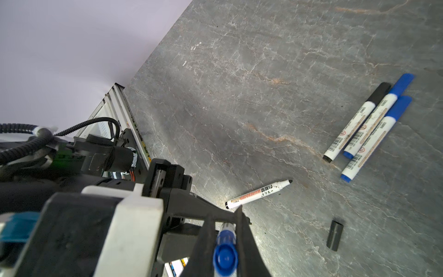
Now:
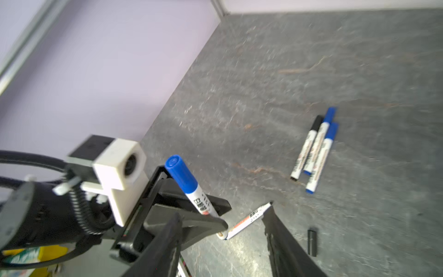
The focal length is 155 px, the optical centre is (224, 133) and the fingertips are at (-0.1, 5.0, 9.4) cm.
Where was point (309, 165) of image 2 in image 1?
[354, 147]
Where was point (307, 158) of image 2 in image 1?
[353, 138]
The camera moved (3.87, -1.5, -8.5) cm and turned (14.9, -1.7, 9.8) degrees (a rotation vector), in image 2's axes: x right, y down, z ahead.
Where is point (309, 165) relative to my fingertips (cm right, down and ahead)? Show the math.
Same point in image 1: (354, 147)
Lens distortion: small
Without the rotation = (354, 147) rotated by (-14.9, 1.7, -9.8) degrees = (372, 165)
Parallax in x = 372 - 309 = 63 px
Pixels from centre = 372 - 224 = 148 px
Depth = (focal length * move right - pixels from centre * move ahead) / parallax = (155 * 3.87 - 148 * (-8.5)) / 63 = (599.85 - (-1258)) / 63 = 1857.85 / 63 = 29.5 cm
Right of the camera ≈ 16.2 cm
Down from the camera ≈ 5.7 cm
From the fingertips = (right, down, depth) - fingertips = (16.2, 5.7, 29.5) - (-0.1, 5.0, 9.4) = (16.3, 0.7, 20.1) cm
If I closed now, would that point be between the fingertips? no
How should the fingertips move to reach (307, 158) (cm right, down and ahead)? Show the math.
Same point in image 1: (353, 138)
Lens distortion: small
Without the rotation = (353, 138) rotated by (-14.9, 1.7, -9.8) degrees = (367, 156)
Parallax in x = 367 - 307 = 60 px
Pixels from centre = 367 - 224 = 143 px
Depth = (focal length * move right - pixels from centre * move ahead) / parallax = (155 * 3.87 - 143 * (-8.5)) / 60 = (599.85 - (-1215.5)) / 60 = 1815.35 / 60 = 30.3 cm
Right of the camera ≈ 16.3 cm
Down from the camera ≈ 4.7 cm
From the fingertips = (right, down, depth) - fingertips = (16.3, 4.7, 30.3) - (-0.1, 5.0, 9.4) = (16.4, -0.3, 20.9) cm
If I closed now, would that point be between the fingertips? no
